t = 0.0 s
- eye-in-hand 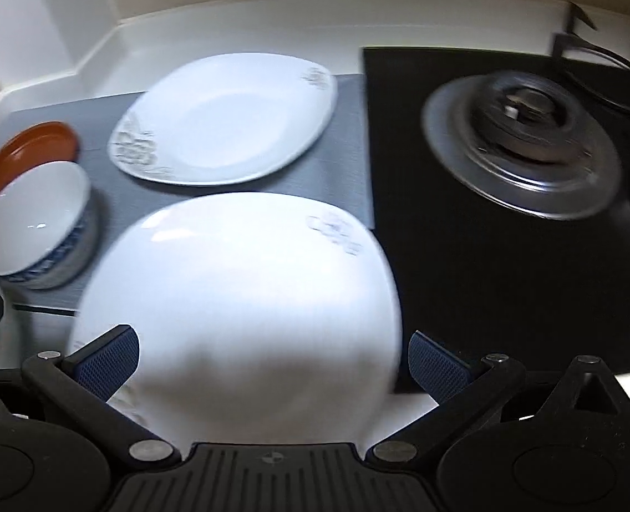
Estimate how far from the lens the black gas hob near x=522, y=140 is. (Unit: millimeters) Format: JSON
{"answer_mm": 300}
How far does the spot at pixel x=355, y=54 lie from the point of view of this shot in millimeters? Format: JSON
{"answer_mm": 468}
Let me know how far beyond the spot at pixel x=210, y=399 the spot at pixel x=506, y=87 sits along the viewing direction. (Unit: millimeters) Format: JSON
{"answer_mm": 103}
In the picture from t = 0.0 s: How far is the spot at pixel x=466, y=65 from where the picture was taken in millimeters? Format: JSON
{"answer_mm": 431}
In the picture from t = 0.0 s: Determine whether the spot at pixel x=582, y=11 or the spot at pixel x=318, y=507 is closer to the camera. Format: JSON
{"answer": "spot at pixel x=318, y=507"}
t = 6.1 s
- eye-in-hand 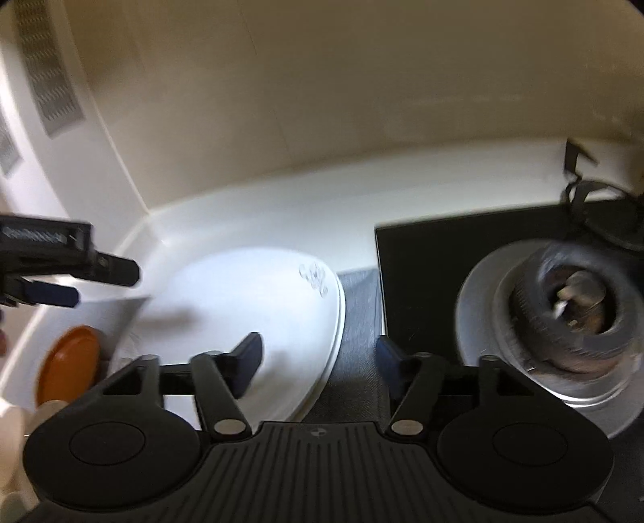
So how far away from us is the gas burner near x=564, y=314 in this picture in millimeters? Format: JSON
{"answer_mm": 155}
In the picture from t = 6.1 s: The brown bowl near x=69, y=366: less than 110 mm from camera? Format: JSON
{"answer": false}
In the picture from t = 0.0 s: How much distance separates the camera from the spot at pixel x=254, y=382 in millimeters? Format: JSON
{"answer_mm": 243}
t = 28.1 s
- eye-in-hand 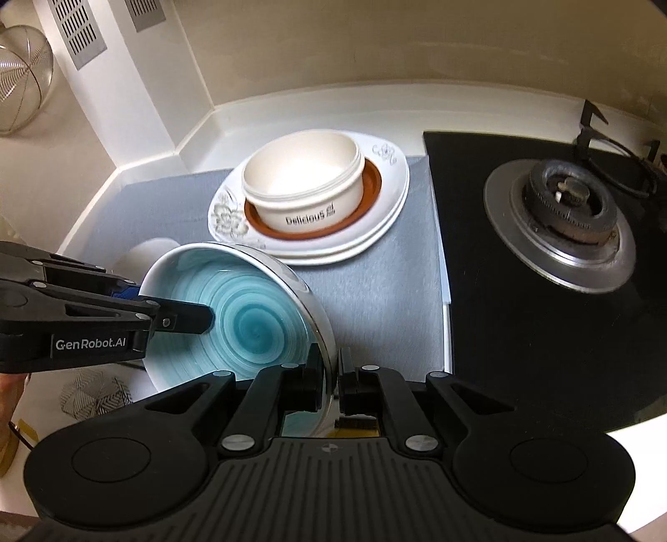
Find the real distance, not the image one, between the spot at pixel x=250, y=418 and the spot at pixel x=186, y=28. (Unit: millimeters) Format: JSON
{"answer_mm": 580}
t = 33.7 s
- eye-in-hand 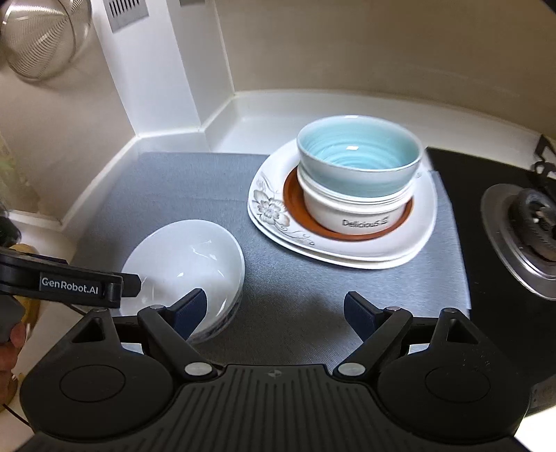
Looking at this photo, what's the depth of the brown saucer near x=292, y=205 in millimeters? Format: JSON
{"answer_mm": 275}
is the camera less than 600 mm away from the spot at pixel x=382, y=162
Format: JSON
{"answer": true}
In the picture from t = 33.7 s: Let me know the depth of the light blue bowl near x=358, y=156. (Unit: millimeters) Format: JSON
{"answer_mm": 264}
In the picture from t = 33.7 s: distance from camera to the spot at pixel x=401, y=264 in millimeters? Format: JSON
{"answer_mm": 215}
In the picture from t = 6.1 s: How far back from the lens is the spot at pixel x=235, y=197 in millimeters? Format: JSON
{"answer_mm": 423}
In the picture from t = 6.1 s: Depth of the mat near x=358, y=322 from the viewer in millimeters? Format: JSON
{"answer_mm": 235}
